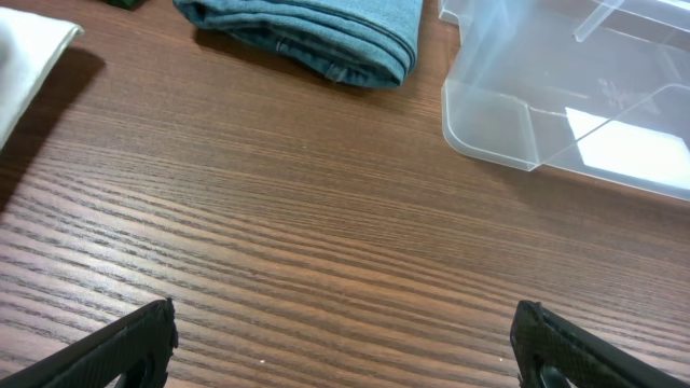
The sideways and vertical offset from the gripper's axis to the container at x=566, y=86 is 0.125 m right and 0.041 m up.
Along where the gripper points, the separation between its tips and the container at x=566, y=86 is 0.133 m.
